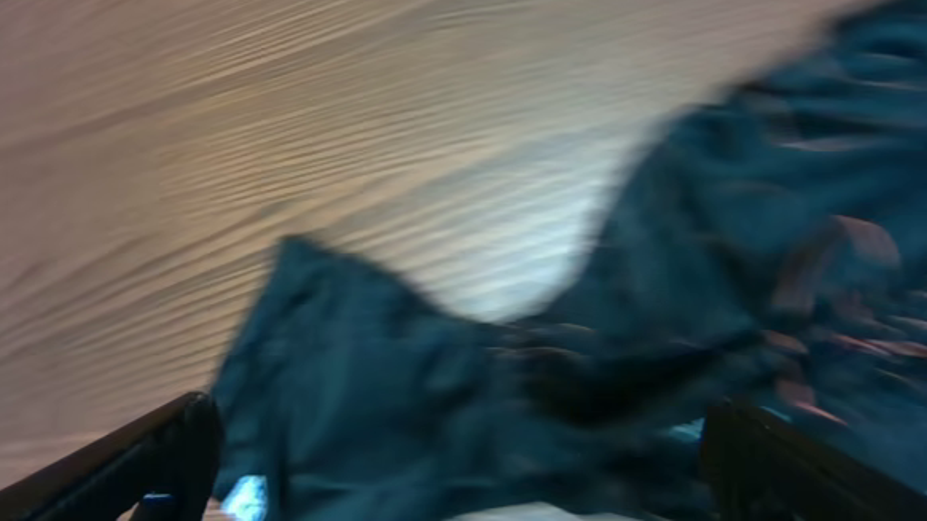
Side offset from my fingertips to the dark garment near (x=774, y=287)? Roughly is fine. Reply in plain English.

Estimate: 151 mm to the right.

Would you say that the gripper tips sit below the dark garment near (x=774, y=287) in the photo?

Yes.

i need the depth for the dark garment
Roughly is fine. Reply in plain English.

The camera is 248 mm from the dark garment.

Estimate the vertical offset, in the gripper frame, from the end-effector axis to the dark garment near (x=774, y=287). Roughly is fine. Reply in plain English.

The gripper should go 56 mm down.

